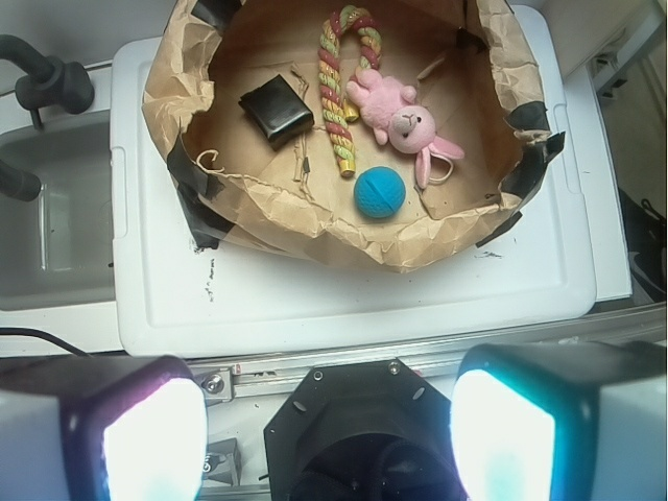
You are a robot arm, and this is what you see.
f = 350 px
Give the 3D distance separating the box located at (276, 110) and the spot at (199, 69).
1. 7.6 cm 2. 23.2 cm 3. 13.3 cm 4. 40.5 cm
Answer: 1. 7.6 cm
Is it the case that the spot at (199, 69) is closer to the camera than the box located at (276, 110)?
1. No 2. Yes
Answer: 2. Yes
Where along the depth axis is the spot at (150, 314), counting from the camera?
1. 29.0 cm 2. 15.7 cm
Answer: 1. 29.0 cm
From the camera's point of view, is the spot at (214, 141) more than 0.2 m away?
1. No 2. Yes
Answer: 2. Yes
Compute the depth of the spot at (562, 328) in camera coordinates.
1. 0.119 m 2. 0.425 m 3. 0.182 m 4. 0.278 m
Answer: 4. 0.278 m
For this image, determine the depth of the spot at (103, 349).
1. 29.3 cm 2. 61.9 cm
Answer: 1. 29.3 cm
